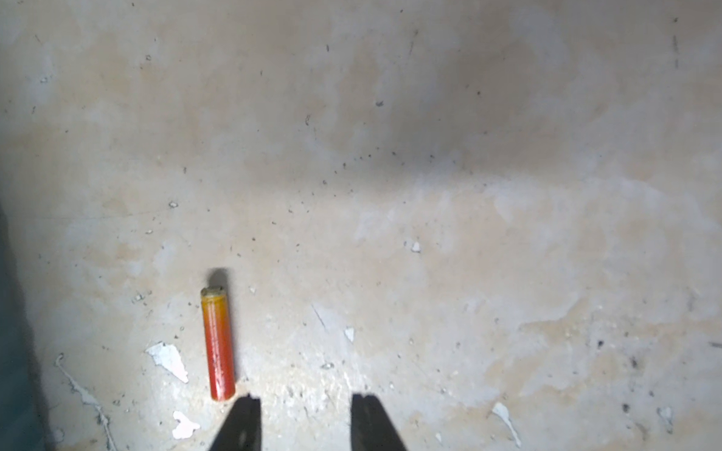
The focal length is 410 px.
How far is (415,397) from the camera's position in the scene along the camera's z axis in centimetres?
18.5

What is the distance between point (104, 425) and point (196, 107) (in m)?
0.135

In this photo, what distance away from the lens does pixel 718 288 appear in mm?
195

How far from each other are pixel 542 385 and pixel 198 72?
18.4 centimetres

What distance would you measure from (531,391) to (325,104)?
0.456ft

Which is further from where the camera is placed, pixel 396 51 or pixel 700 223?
pixel 700 223

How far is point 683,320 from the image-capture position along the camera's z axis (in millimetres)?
195

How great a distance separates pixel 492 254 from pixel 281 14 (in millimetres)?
122

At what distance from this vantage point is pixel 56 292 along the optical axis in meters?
0.155

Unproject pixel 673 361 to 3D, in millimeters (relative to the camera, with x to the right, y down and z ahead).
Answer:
(123, 50, 197)

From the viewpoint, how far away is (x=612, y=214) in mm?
183

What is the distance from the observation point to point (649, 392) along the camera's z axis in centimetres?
19.9

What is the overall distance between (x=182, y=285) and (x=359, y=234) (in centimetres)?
7.6

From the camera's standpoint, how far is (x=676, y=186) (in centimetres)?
18.5

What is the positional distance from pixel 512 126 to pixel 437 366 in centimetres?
9.6

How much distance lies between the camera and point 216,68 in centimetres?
15.0

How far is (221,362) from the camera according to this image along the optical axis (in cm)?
16.1

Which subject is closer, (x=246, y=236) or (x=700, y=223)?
(x=246, y=236)

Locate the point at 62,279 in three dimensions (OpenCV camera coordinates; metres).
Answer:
(-0.125, 0.022, 0.155)

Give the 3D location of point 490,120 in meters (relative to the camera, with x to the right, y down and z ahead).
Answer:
(0.049, -0.039, 0.170)

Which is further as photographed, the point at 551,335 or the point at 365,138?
the point at 551,335
